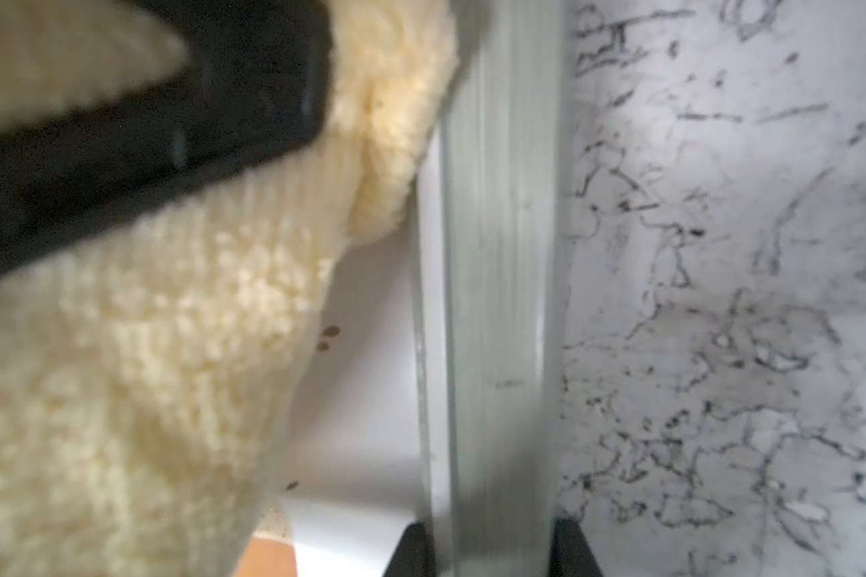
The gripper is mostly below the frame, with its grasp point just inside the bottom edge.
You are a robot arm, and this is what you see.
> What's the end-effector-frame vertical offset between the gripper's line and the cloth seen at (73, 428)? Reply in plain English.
In gripper coordinates, the vertical delta from the gripper's pointing axis to the cloth seen at (73, 428) is 5.5 cm up.
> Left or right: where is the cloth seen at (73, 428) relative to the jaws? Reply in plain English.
Compared with the jaws, the cloth seen at (73, 428) is off to the left.
